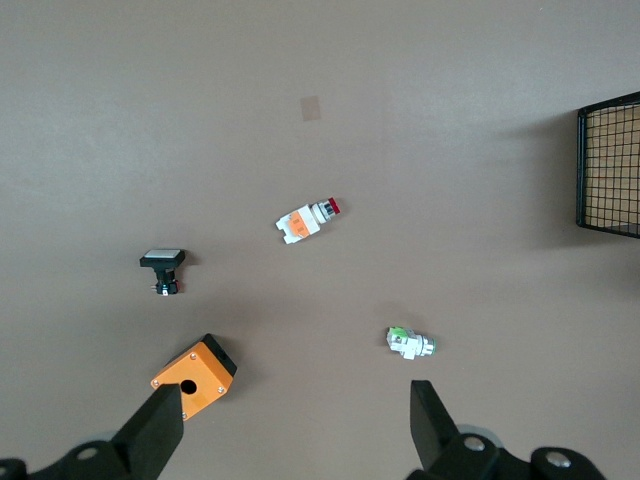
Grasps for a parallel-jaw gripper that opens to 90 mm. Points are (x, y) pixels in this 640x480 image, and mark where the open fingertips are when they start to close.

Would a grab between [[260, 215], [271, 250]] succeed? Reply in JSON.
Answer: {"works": false, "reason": "misses"}

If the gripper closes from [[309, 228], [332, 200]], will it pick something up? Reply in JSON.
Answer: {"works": false, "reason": "too_narrow"}

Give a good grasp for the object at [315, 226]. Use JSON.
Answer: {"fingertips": [[299, 199], [319, 236]]}

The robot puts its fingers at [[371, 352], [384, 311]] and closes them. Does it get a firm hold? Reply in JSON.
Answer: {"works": false, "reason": "misses"}

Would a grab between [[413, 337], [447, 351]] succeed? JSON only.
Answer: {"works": false, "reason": "finger_hits_object"}

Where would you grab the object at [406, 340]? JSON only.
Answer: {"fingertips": [[382, 332], [438, 349]]}

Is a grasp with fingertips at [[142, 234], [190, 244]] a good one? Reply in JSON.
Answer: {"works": false, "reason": "slips"}

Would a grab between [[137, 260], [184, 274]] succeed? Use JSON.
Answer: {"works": true}

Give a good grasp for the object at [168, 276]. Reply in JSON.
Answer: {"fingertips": [[152, 294], [183, 244]]}

